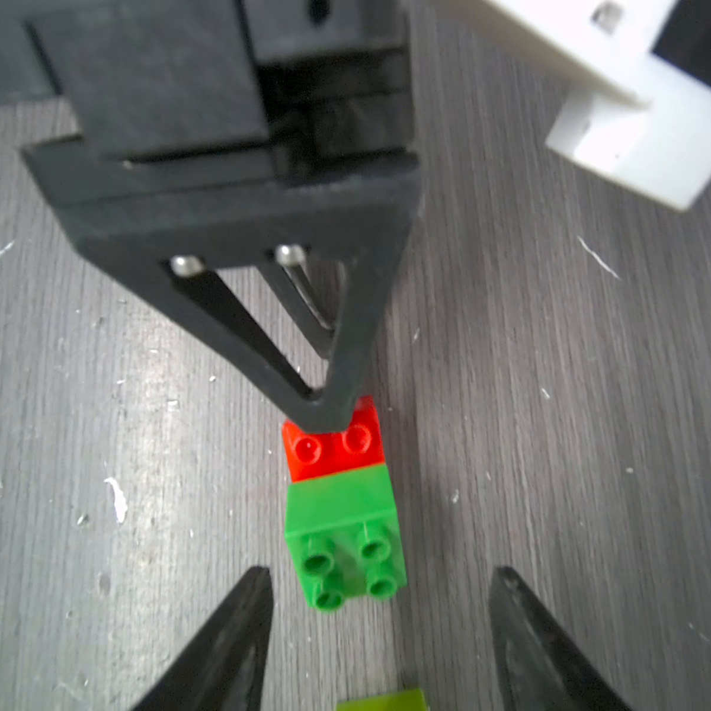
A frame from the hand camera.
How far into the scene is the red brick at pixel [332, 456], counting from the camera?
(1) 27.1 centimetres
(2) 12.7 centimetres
2
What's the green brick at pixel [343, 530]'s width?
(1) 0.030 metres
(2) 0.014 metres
1
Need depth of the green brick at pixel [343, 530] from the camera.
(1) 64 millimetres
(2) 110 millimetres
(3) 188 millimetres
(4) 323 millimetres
2
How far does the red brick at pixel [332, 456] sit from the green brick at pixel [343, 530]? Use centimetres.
2.4 centimetres
